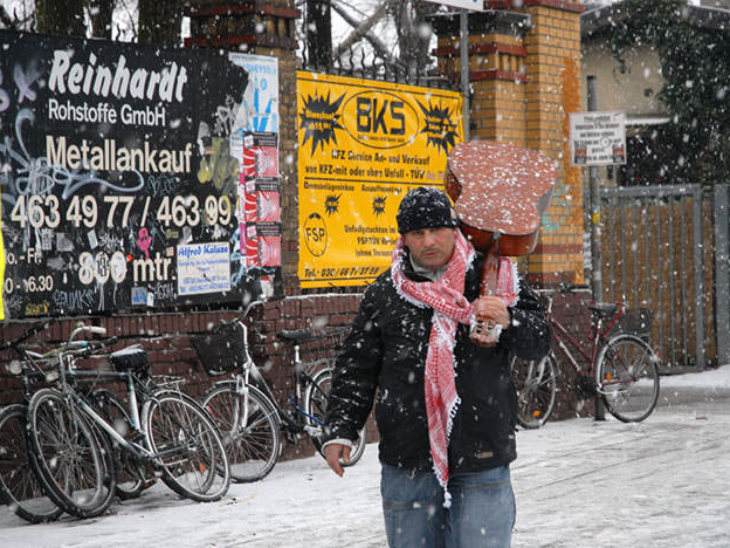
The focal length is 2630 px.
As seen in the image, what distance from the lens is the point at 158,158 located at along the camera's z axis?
2030 centimetres

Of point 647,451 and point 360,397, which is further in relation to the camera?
point 647,451

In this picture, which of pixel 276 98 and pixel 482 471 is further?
pixel 276 98

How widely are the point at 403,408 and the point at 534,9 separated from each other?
61.5 ft

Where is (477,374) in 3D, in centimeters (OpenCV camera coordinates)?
(40, 35, 930)

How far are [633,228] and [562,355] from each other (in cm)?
978

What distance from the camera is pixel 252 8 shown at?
22047mm

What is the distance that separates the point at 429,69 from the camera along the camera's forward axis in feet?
97.6

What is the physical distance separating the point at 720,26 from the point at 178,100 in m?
27.5

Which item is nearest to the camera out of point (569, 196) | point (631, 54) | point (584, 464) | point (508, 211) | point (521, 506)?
point (508, 211)

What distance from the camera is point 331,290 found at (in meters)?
23.6

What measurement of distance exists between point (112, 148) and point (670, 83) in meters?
29.5

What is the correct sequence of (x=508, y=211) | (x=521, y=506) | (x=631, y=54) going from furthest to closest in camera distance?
(x=631, y=54) > (x=521, y=506) > (x=508, y=211)

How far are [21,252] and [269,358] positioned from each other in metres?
3.94

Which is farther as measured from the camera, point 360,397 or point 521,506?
point 521,506

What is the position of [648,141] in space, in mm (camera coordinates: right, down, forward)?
(5575, -2609, 51654)

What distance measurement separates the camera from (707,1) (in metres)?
68.5

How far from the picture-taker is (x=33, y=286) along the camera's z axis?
18.5m

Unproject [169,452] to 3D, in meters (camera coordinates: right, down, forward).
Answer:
(-1.30, 1.18, 17.45)

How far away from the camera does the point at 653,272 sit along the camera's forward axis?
36373 millimetres

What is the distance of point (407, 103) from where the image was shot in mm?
25375

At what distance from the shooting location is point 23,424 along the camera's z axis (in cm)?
1681

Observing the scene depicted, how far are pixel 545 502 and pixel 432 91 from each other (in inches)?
379
